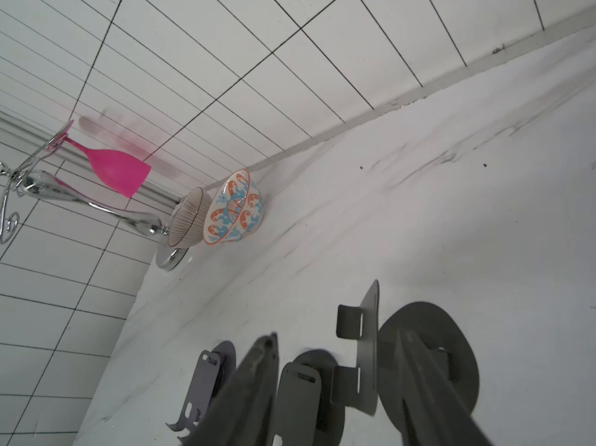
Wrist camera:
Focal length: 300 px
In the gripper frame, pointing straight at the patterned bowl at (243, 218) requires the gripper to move down.
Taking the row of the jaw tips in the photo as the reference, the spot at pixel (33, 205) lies above it.
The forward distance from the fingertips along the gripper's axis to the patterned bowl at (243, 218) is 31 centimetres.
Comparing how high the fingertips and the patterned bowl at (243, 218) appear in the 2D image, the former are lower.
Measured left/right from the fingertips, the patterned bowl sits 14 centimetres to the left.
